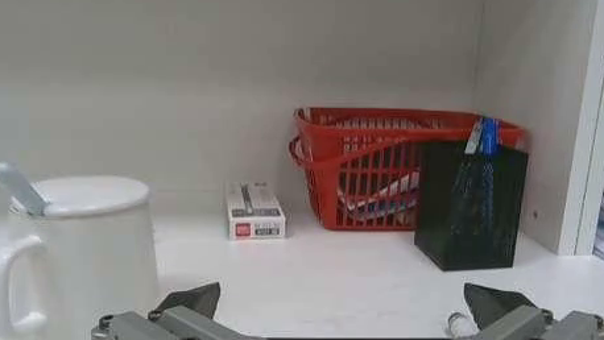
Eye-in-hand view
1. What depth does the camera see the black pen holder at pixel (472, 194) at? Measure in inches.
17.9
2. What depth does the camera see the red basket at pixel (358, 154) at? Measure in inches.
20.2
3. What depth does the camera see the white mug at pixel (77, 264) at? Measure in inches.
12.0
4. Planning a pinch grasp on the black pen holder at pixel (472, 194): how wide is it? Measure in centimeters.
9.3
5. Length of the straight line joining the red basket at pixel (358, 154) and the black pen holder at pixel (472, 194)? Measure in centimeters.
11.9
